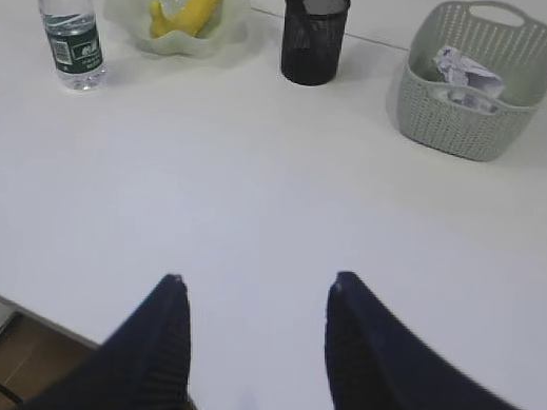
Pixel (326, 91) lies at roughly 0.685 metres from the camera.
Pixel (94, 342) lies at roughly 0.439 metres from the camera.
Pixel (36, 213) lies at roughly 0.525 metres from the camera.
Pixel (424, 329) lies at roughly 0.462 metres from the camera.
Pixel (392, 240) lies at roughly 0.525 metres from the camera.
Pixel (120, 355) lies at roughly 0.083 metres from the camera.
